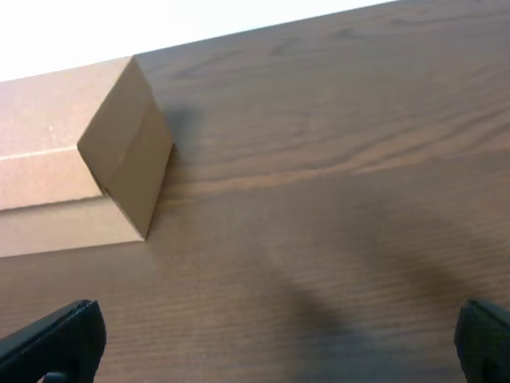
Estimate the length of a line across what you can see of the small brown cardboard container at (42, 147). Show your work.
Physical size ≈ 15.3 cm
Edge pixels: (29, 78), (50, 250)
Size in pixels = sqrt((50 - 29)^2 + (250 - 78)^2) = 173 px
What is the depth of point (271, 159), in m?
0.35
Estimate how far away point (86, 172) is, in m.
0.25
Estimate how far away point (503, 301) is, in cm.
22.2
